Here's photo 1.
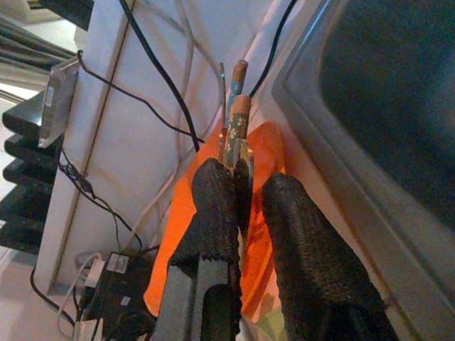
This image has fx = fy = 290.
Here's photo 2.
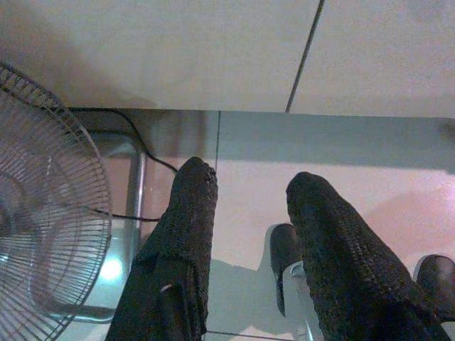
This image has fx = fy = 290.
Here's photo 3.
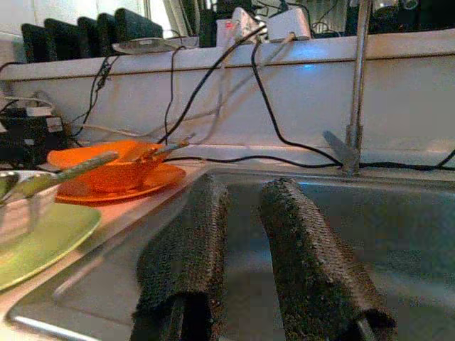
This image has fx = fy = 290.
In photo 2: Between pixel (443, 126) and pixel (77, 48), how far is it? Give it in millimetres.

698

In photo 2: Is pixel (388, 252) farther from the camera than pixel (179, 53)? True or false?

false

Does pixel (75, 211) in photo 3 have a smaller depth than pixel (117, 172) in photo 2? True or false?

true

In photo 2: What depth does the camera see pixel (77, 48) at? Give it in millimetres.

371

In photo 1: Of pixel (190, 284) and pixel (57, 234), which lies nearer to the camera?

pixel (190, 284)

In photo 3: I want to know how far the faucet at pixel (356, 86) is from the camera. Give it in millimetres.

459

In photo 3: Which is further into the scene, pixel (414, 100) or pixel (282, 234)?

pixel (414, 100)

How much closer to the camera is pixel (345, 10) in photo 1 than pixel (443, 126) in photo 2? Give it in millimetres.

323

